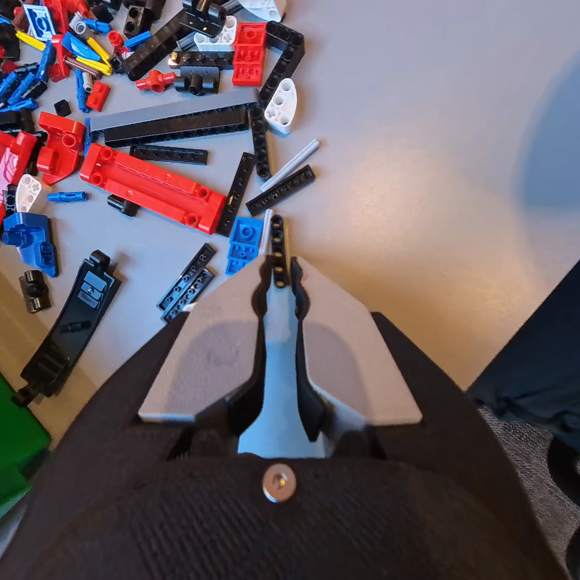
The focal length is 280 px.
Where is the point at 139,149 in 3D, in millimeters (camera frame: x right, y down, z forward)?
(-90, -84, 164)

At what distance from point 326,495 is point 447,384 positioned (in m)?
0.043

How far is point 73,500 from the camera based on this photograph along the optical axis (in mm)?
51

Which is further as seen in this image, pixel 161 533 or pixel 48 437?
pixel 48 437

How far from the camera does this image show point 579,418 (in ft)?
0.848

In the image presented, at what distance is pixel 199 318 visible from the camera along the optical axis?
0.092m

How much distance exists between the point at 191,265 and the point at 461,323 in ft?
0.486

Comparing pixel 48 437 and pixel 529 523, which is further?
pixel 48 437

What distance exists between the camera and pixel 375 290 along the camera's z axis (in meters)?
0.153

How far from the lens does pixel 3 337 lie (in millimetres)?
180

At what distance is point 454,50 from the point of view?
145 mm

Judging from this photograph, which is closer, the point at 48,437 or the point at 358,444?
the point at 358,444

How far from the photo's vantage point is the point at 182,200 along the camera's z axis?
6.29 inches

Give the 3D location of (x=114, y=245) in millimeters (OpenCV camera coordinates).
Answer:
(-107, -28, 170)

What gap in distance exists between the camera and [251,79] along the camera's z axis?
152mm

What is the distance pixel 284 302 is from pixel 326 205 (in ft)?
0.191

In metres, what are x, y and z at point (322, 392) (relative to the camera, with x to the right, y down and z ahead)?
(0.008, 0.025, 0.070)

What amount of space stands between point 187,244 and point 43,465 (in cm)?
17.0

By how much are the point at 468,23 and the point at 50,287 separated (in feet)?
0.913

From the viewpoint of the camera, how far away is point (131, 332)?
0.558ft

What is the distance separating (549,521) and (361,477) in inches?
44.66
